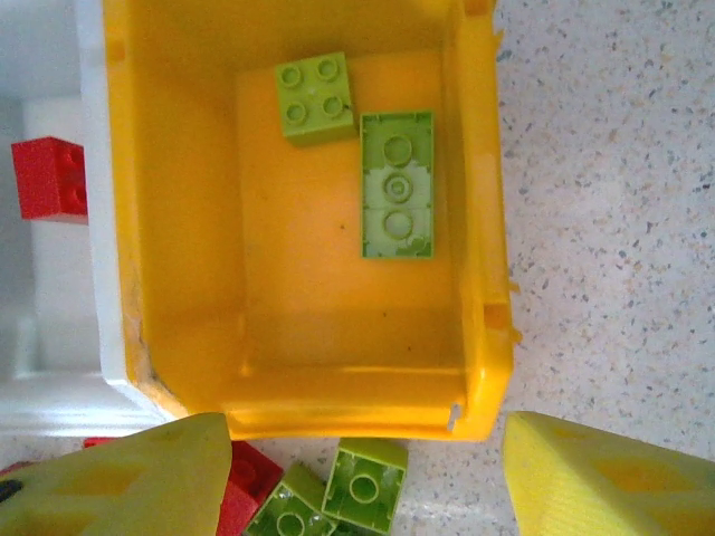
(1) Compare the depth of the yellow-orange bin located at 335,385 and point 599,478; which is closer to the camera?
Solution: point 599,478
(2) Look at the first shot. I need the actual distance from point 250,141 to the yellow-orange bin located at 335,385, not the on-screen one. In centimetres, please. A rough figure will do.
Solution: 12 centimeters
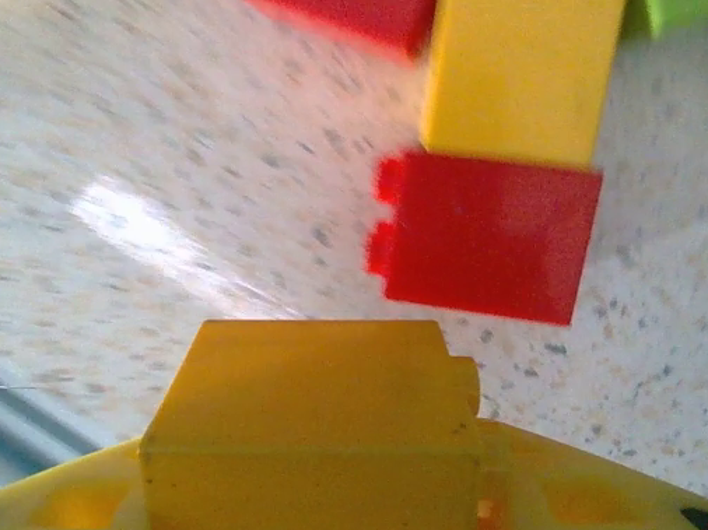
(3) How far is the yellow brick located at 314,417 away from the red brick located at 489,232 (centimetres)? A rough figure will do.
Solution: 6 centimeters
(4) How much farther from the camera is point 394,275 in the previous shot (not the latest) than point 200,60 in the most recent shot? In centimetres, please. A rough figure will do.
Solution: 6 centimeters
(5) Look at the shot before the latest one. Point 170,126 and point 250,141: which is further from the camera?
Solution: point 250,141
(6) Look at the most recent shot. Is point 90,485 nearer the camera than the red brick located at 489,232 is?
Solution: yes
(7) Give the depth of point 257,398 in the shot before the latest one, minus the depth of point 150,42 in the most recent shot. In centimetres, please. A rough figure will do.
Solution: 3 centimeters
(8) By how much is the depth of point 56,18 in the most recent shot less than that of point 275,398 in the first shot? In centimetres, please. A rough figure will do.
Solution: 3 centimeters
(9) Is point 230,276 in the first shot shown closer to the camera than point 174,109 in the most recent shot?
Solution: no
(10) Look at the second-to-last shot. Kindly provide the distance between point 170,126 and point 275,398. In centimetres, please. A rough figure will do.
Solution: 11 centimeters
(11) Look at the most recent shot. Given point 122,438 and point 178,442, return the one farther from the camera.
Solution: point 122,438
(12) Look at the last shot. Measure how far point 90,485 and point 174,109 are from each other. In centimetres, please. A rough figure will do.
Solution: 10 centimeters
